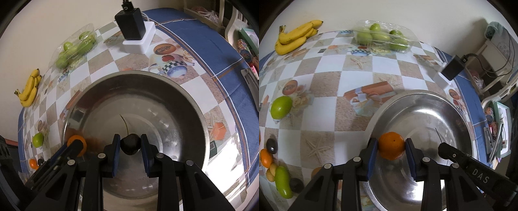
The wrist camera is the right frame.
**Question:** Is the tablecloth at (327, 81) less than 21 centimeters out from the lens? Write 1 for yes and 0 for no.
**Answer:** 1

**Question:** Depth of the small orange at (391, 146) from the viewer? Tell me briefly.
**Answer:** The small orange at (391, 146) has a depth from the camera of 11.1 centimeters.

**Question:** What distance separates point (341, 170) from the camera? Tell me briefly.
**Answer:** Point (341, 170) is at a depth of 6.4 centimeters.

